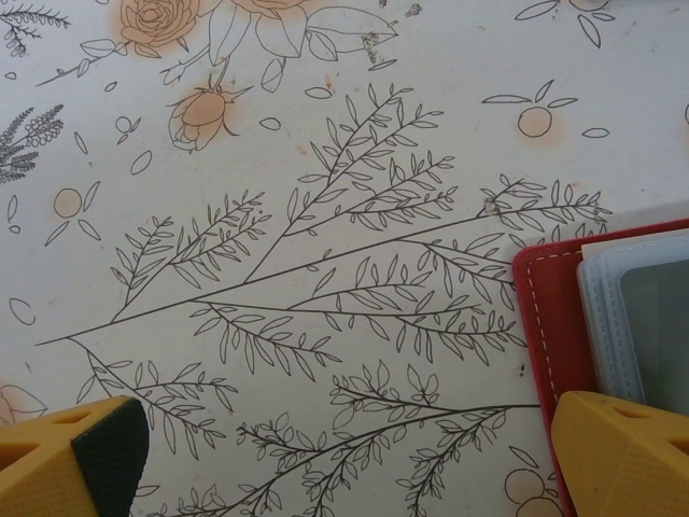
So how far away from us is the spot at pixel x=244, y=487 in this picture? Roughly is fine.
Answer: about 11cm
is the card holder at x=538, y=324 closer than 20cm to the camera
Return a boolean.
Answer: true
If I'm looking through this camera, how far away is the spot at pixel x=672, y=215? Roughly is fine.
Answer: about 10cm
What depth does the camera see the spot at pixel x=169, y=271 at? Roughly is fine.
Answer: about 12cm
Of the spot at pixel x=264, y=175 and the spot at pixel x=563, y=470, which is a longer way from the camera?
Answer: the spot at pixel x=264, y=175
Tell me how far into the scene the spot at pixel x=160, y=124 sits, measured from the camera. Roughly is fine.
Answer: about 12cm
How distant is the card holder at x=538, y=324 from the spot at pixel x=160, y=124? Roughly is fine.
Answer: about 12cm
What's the depth of the spot at pixel x=575, y=437 in this frame? Roughly is fine.
Answer: about 9cm
